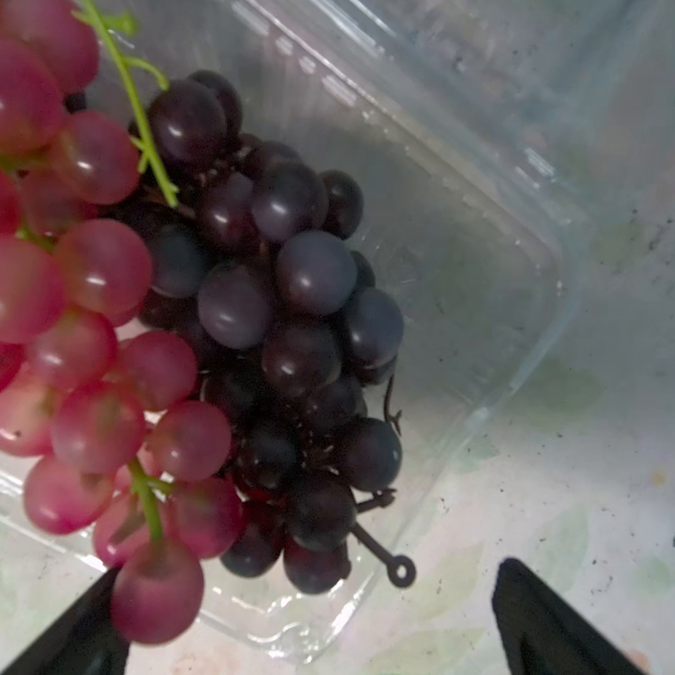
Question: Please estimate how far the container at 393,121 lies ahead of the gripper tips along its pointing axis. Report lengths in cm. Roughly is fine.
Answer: 10 centimetres.

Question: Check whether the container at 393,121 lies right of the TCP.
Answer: Yes.

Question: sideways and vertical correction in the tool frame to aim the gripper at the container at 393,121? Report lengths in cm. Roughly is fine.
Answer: Right by 3 centimetres, up by 9 centimetres.

